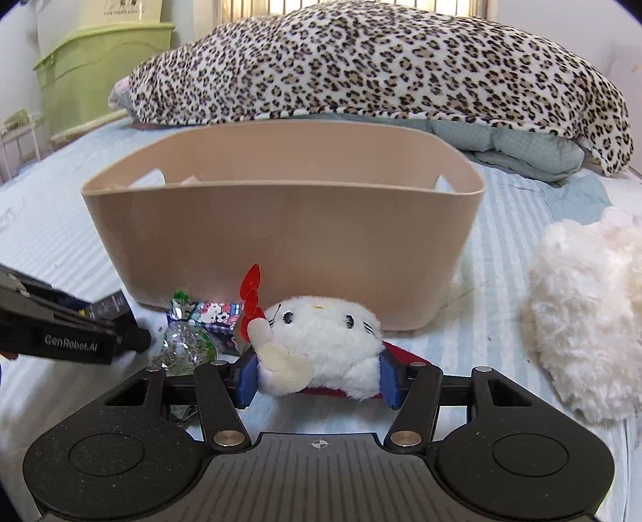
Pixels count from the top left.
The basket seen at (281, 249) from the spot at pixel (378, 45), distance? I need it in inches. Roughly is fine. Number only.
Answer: 22
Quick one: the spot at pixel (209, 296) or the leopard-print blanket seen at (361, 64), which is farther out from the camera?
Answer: leopard-print blanket seen at (361, 64)
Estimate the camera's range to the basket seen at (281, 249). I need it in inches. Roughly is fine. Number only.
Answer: 6
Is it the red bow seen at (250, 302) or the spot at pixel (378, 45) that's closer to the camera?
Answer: red bow seen at (250, 302)
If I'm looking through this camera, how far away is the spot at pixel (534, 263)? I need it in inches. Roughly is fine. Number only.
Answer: 7
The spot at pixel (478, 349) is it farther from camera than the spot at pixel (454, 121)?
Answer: No.
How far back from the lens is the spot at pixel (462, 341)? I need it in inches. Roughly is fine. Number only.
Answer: 8
